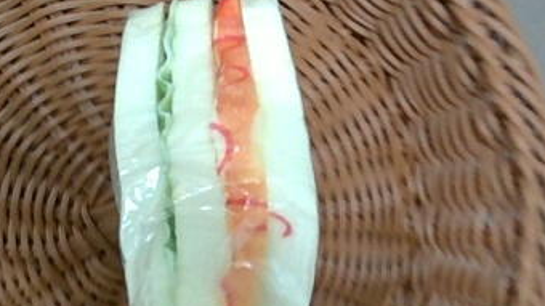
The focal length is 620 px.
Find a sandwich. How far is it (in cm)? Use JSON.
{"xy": [218, 233], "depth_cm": 14.3}
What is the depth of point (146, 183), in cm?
15.4
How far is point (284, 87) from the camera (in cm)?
16.1
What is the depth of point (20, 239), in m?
0.241
